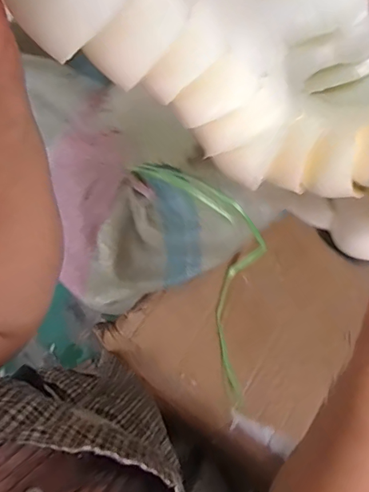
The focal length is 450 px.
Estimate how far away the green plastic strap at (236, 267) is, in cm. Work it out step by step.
Edges: (139, 165), (241, 403)
True size ≈ 40.4 cm
Size in the image = sqrt((241 - 139)^2 + (403 - 165)^2) = 259 px
Depth = focal length * true size / size in the image = 450 * 40.4 / 259 = 70.2 cm
